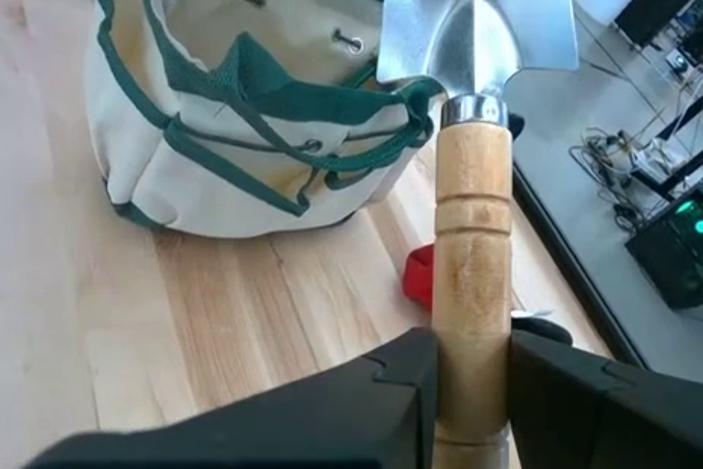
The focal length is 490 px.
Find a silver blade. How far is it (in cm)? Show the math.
Pixel: (460, 38)
Edges: (381, 45), (576, 45)
Size in the image = 576 − 381 = 195 px
Actual size ≈ 5.0 cm
Distance = focal length × actual size / size in the image = 490 × 5.0 / 195 = 12.6 cm
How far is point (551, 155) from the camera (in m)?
3.172
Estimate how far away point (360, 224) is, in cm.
41.4
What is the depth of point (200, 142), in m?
0.228
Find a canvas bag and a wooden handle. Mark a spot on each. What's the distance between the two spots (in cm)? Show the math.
Canvas bag: at (248, 144), depth ≈ 23.4 cm
Wooden handle: at (473, 218), depth ≈ 10.1 cm
Difference in the image plane ≈ 10.7 cm
Depth difference = 23.4 − 10.1 = 13.3 cm
Straight-line distance = √(difference in the image plane² + depth difference²) = √(10.7² + 13.3²) = 17.1 cm
